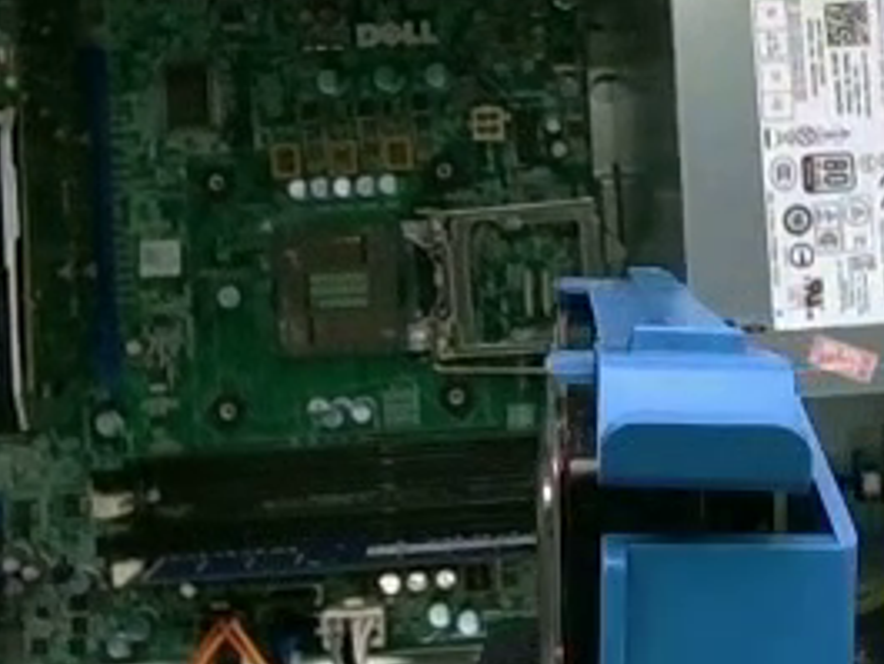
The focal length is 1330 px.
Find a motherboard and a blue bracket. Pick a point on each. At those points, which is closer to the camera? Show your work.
Motherboard: pixel (215, 255), depth ≈ 43.5 cm
Blue bracket: pixel (725, 655), depth ≈ 10.7 cm
Comparison: 10.7 < 43.5
Closer: blue bracket
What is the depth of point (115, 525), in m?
0.417
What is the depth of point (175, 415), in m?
0.432
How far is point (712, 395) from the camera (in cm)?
11.7
